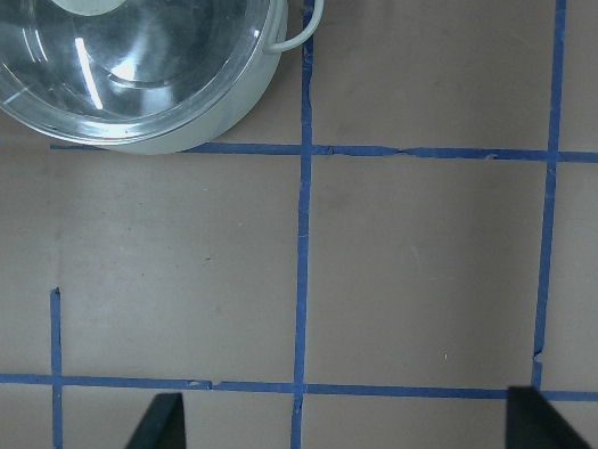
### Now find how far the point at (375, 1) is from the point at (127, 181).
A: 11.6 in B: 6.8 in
A

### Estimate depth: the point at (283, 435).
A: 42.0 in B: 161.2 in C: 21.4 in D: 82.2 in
C

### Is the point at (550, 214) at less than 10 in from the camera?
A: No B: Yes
A

